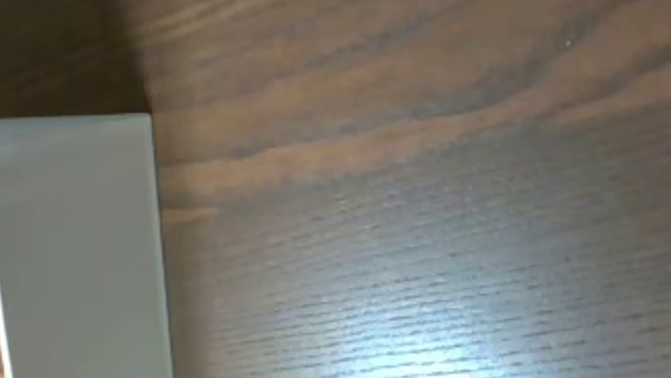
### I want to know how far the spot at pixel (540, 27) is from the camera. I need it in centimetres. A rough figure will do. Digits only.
24

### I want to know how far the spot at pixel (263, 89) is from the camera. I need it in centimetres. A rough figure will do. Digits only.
28

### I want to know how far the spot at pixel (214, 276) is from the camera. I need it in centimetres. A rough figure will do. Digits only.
30

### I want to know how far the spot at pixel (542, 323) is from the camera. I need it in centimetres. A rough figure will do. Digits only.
26

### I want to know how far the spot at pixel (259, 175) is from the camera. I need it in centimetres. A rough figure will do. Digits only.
28

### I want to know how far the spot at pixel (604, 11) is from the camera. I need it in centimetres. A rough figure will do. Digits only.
24

